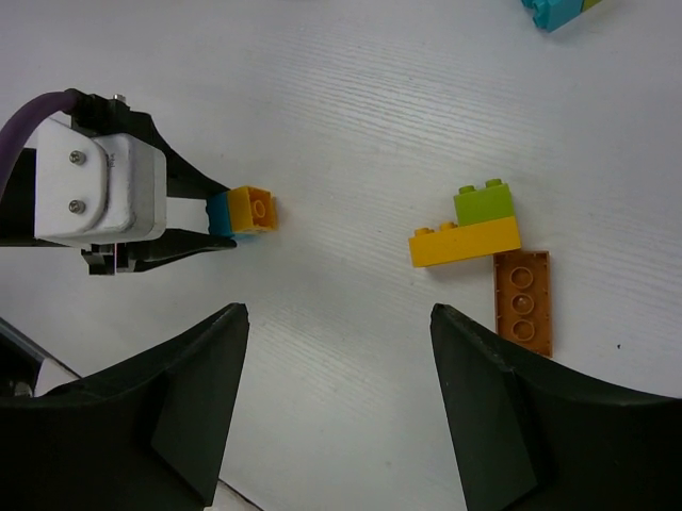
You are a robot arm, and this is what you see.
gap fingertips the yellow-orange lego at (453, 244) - 12 cm
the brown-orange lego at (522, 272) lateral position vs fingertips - right: 11 cm
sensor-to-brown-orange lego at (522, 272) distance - 25 cm
